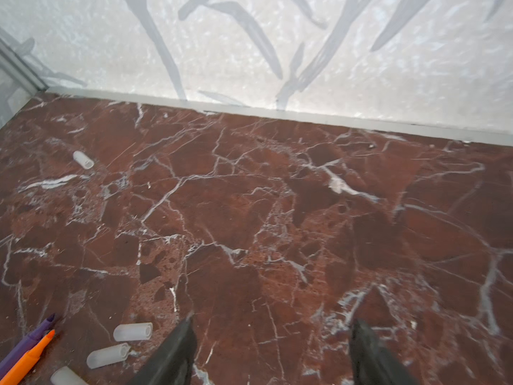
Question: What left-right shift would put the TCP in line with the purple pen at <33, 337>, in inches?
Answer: Measured sideways from the fingers, the position of the purple pen at <33, 337> is 10.4 in left.

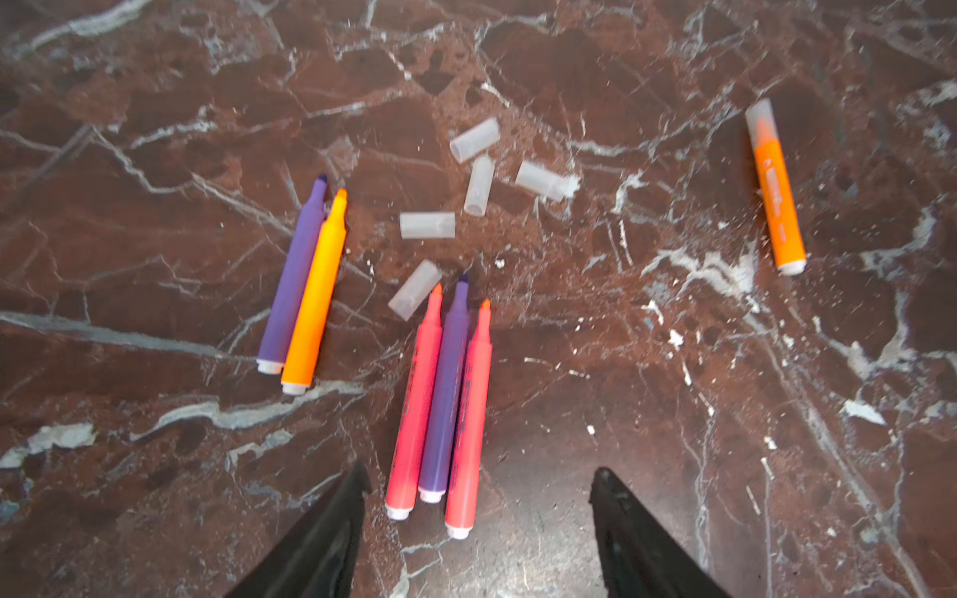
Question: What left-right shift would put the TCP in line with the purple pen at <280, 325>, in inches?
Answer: Measured sideways from the fingers, the position of the purple pen at <280, 325> is 4.4 in left.

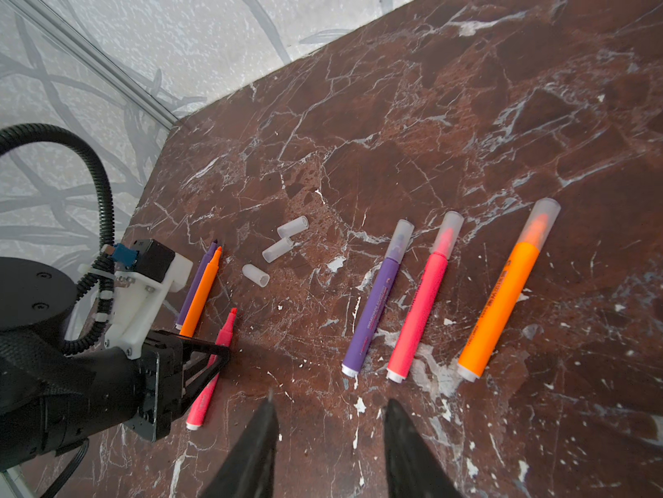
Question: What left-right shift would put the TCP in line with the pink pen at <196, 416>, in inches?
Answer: Measured sideways from the fingers, the position of the pink pen at <196, 416> is 5.4 in left.

